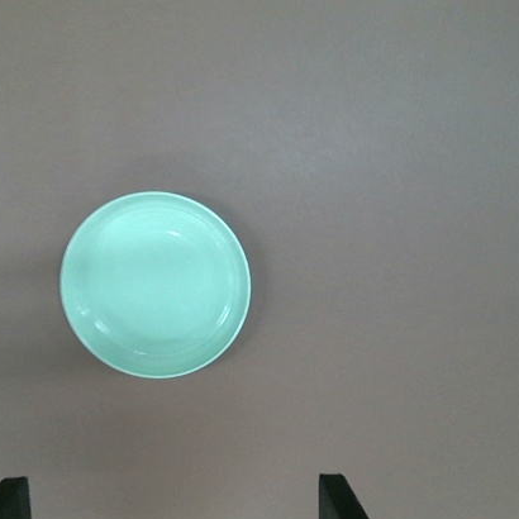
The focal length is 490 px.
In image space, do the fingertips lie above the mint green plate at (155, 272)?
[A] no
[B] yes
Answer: [A]
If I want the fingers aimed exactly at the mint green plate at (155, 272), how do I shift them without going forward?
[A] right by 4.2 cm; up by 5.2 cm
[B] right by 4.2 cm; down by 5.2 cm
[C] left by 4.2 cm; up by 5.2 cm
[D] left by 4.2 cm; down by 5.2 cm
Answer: [C]
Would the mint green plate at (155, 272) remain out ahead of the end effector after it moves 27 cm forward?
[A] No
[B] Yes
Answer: [B]
